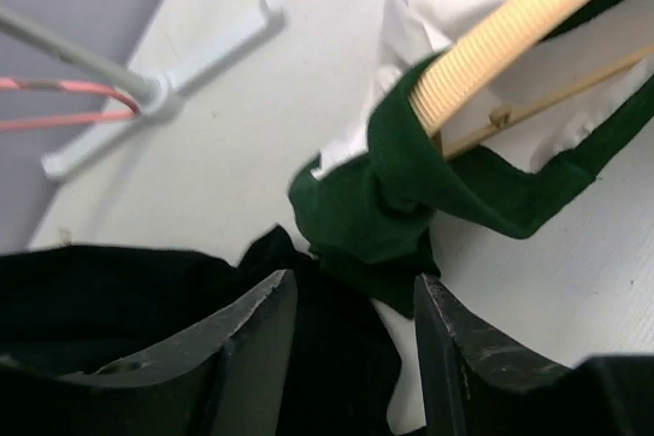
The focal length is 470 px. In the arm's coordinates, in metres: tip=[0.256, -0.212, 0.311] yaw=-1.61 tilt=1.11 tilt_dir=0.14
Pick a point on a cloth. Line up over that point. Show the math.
Cloth: pixel (75, 307)
Where the gripper would land: (476, 311)
Offset right in the image ≈ -0.274 m
Offset up in the image ≈ -0.002 m
Image right, in the arm's axes = (cos(yaw), sin(yaw)) = (cos(-1.61), sin(-1.61)) = (-0.039, -0.999)
Image up, in the arm's axes = (-sin(yaw), cos(yaw)) = (0.999, -0.039)
Move = offset right × image right + offset up × image up = -0.274 × (-0.039, -0.999) + (-0.002) × (0.999, -0.039) = (0.009, 0.274) m
Goal = tip + move = (0.256, -0.212) + (0.009, 0.274) = (0.265, 0.062) m
Length of the move = √(0.009² + 0.274²) = 0.274 m
Already lined up (within 0.02 m)? 0.274 ≥ 0.02, so no
